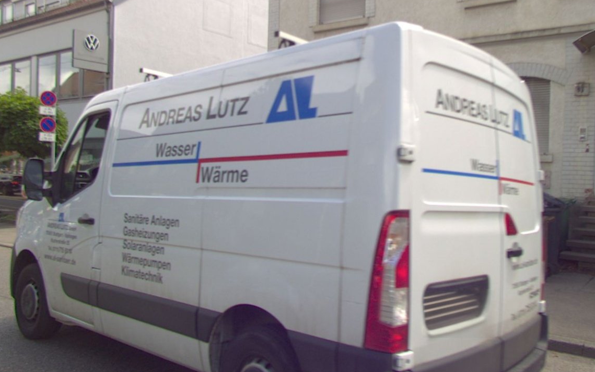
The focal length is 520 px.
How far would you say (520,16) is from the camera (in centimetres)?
202

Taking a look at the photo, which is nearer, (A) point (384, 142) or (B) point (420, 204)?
(B) point (420, 204)

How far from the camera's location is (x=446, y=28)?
2209 millimetres

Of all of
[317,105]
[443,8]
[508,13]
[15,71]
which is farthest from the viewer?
[15,71]

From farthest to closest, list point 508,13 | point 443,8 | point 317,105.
point 317,105
point 443,8
point 508,13

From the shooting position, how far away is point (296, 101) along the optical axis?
2.77m

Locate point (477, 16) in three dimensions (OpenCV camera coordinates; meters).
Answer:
(0.75, -0.68, 2.11)

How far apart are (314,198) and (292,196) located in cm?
15

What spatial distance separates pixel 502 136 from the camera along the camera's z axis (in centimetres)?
198

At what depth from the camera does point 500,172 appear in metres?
1.95

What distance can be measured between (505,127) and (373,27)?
0.87 meters

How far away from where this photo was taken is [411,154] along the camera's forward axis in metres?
2.23

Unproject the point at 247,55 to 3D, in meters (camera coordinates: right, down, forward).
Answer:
(-0.29, -0.77, 3.16)

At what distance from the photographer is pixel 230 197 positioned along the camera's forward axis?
9.97 feet

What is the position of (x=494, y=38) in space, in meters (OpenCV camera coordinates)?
(0.80, -0.58, 2.05)

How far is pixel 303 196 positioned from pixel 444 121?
772 mm

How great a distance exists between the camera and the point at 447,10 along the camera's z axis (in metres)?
2.23

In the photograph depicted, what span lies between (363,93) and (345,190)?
0.46 meters

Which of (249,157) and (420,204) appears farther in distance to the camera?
(249,157)

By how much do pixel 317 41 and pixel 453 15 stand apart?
2.63 feet

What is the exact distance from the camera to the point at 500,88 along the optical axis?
6.58 ft

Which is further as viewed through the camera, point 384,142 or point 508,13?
point 384,142

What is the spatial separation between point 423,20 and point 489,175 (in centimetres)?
78
